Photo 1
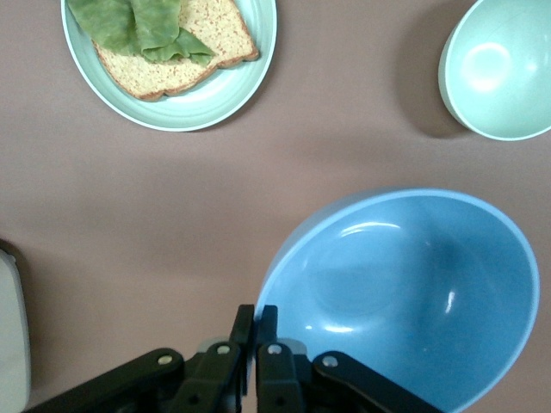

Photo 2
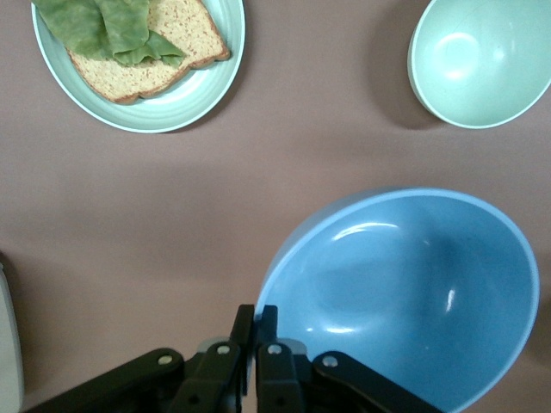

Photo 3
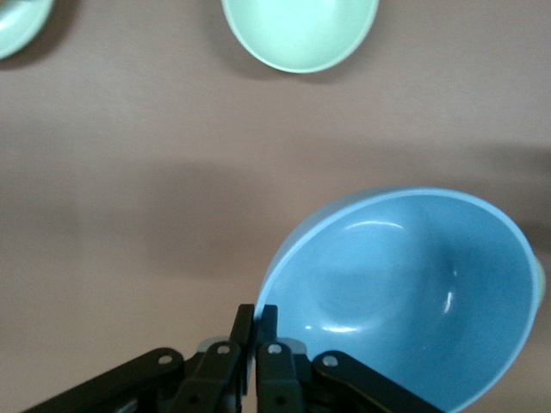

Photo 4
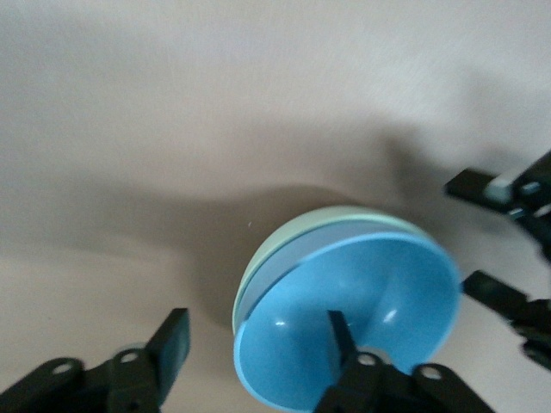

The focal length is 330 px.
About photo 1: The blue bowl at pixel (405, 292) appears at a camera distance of 19.1 cm.
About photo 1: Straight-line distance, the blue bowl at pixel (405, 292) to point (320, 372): 10.4 cm.
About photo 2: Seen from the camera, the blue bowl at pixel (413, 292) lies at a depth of 19.3 cm.
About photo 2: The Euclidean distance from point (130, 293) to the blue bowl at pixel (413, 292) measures 34.9 cm.
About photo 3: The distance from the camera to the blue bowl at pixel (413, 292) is 19.1 cm.
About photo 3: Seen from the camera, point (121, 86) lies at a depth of 34.7 cm.
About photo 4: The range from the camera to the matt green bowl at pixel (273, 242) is 18.8 cm.
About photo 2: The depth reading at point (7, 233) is 39.3 cm.
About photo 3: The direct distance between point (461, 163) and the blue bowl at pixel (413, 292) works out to 25.8 cm.
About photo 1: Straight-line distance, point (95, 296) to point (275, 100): 32.2 cm.
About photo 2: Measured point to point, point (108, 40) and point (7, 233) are 26.2 cm apart.
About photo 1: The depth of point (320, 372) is 10.6 cm.
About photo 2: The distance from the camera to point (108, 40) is 30.9 cm.
